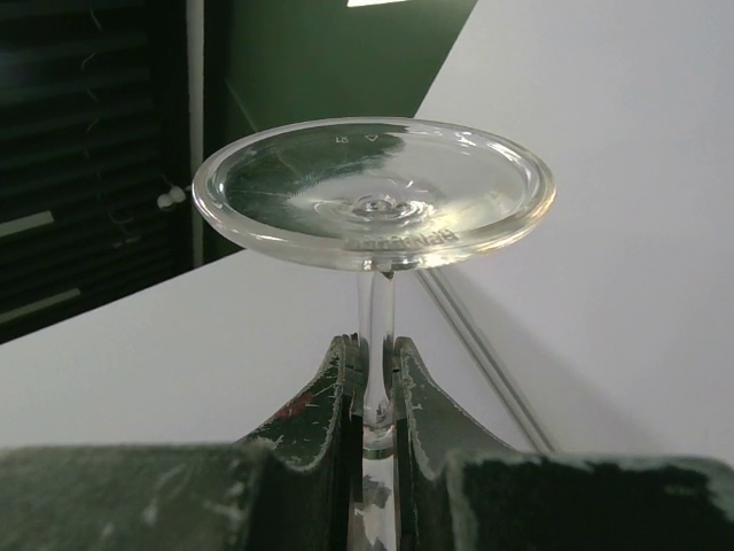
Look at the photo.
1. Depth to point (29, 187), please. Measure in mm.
Its depth is about 1946 millimeters.
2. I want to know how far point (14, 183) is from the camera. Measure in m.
Point (14, 183) sits about 1.888 meters away.
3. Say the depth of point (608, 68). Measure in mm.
The camera is 514 millimeters from point (608, 68).
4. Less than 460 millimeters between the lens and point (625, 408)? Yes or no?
no
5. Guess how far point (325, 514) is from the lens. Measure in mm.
It's 49 millimeters away.
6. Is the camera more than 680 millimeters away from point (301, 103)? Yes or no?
yes
